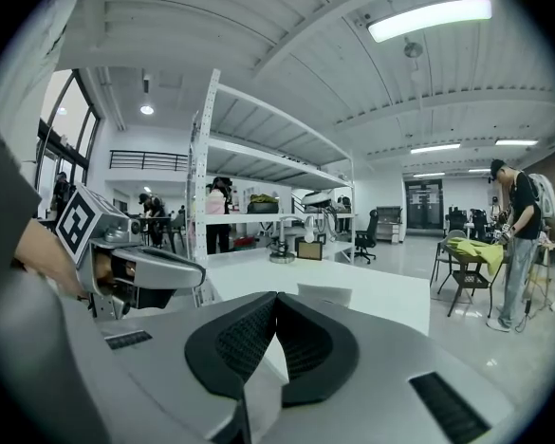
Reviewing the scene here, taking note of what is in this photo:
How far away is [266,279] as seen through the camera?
0.566m

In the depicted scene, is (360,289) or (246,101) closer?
(360,289)

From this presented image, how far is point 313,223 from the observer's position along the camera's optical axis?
2.176ft

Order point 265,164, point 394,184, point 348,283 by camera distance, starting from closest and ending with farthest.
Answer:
1. point 348,283
2. point 265,164
3. point 394,184

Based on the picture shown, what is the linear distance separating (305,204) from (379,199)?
13.954ft

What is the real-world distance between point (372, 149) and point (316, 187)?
118.97 inches

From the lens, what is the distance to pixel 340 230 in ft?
15.730

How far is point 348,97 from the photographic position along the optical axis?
1.706 m

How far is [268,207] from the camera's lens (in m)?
1.326

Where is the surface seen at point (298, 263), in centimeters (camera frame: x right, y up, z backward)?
(11.3, -22.5, -75.8)

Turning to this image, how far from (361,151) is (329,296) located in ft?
15.061

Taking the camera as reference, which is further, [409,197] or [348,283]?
[409,197]

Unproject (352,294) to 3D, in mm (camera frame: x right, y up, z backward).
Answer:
(246, -240, -412)

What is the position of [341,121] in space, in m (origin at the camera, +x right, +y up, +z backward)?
(1.278, 2.015, -2.391)

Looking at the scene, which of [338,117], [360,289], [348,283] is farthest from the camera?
[338,117]

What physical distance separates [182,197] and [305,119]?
5482 mm

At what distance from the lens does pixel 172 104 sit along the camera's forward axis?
9.952ft

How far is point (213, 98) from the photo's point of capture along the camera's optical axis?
0.650 metres

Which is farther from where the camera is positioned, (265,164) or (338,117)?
(338,117)

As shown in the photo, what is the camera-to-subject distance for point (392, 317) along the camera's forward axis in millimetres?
269

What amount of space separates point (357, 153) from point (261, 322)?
4.864 meters

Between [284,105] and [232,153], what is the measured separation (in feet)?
6.750

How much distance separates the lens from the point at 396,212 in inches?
151.91
